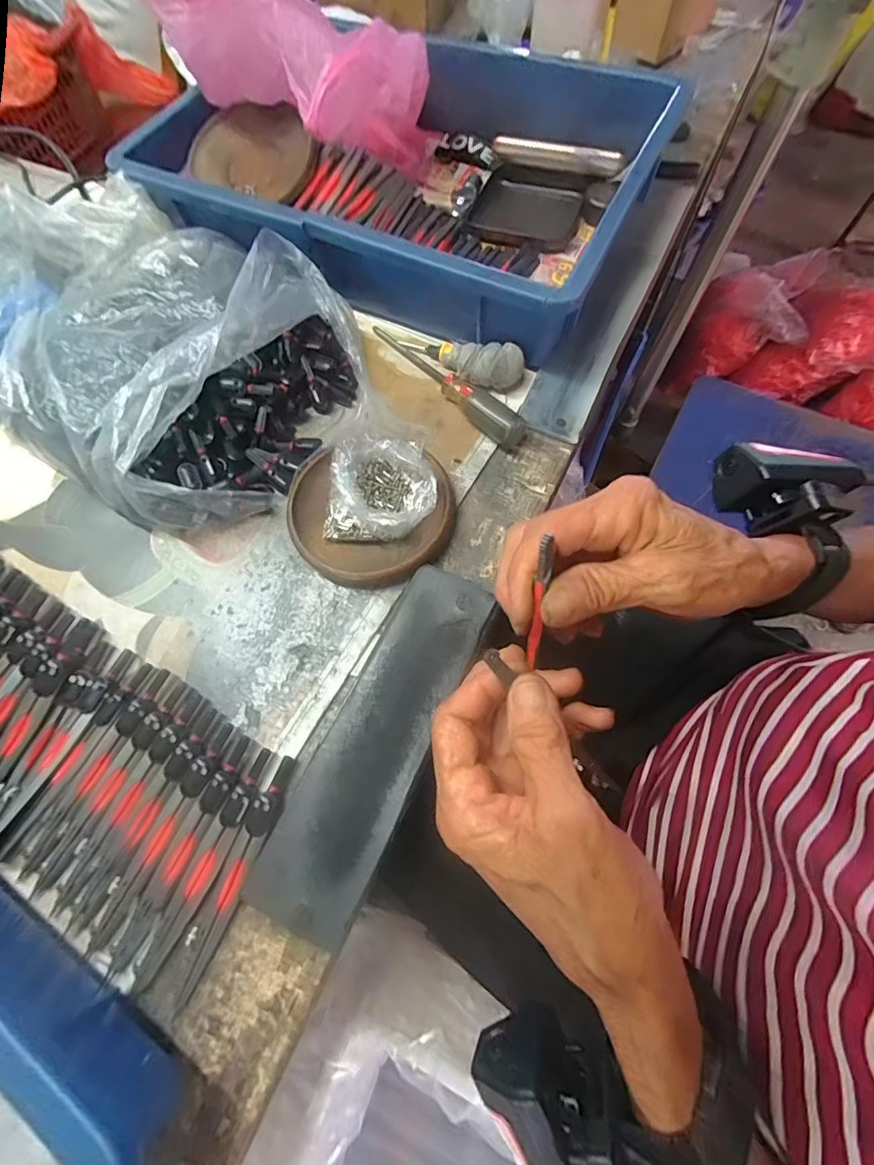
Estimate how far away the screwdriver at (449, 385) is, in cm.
37.4
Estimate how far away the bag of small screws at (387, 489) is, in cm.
32.3
